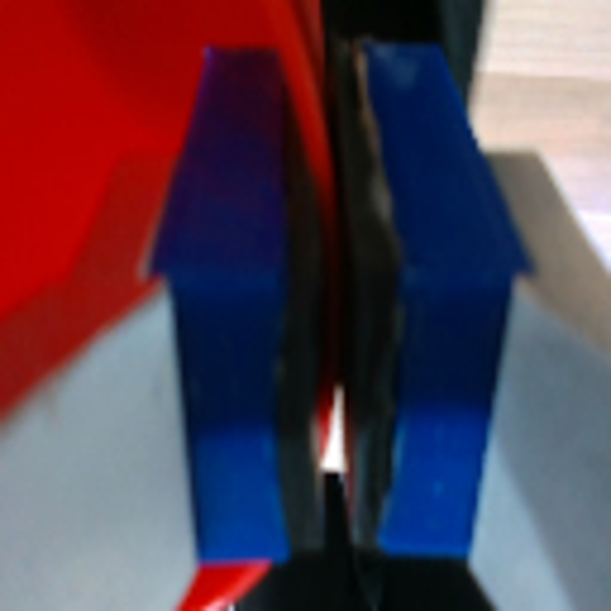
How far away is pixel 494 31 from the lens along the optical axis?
0.341m

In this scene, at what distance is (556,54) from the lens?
347mm

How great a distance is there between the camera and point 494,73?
354 mm

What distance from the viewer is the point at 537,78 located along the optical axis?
35.5 centimetres

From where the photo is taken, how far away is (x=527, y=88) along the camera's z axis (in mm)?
358

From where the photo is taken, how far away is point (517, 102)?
14.27 inches

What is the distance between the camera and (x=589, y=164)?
15.00 inches

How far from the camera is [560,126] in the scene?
369mm

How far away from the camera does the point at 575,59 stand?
348 millimetres
